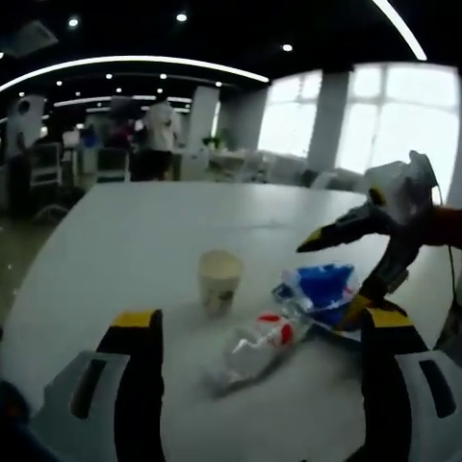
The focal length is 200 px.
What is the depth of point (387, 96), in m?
1.932
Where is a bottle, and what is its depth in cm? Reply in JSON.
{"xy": [255, 346], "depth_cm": 19.3}
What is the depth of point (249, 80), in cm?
460.7
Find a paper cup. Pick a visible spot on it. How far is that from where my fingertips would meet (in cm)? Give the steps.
Where the fingertips would meet: at (256, 304), depth: about 12.4 cm
Paper cup: at (220, 269), depth: about 29.2 cm
Forward = object depth - fingertip depth = 29.2 - 12.4 = 16.8 cm
Right of the fingertips: about -5.6 cm
Down from the fingertips: about 1.3 cm
Straight-line distance = sqrt(forward^2 + right^2 + down^2) = sqrt(16.8^2 + (-5.6)^2 + 1.3^2) = 17.8 cm
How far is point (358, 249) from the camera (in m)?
0.594
